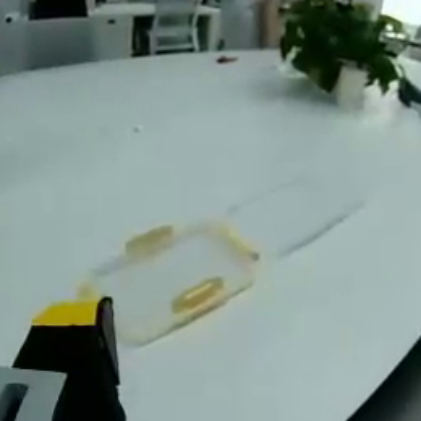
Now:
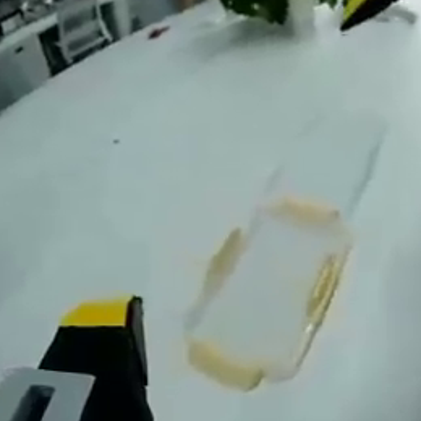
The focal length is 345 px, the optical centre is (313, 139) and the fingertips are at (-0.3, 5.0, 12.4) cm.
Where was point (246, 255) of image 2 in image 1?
[168, 251]
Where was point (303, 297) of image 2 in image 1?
[175, 293]
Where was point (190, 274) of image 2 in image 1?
[118, 240]
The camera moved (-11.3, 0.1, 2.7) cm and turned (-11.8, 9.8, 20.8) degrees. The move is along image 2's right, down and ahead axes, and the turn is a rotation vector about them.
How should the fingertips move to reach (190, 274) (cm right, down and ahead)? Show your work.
Match in image 1: (118, 240)
Lens distortion: too large to triangulate
Depth by eye ≈ 30.8 cm
Right of the camera ≈ -12.2 cm
Down from the camera ≈ 13.4 cm
From the fingertips = (right, down, depth) - fingertips = (-12.2, 13.4, 30.8) - (-0.3, 5.0, 12.4) = (-11.9, 8.4, 18.4) cm
Between the fingers? no
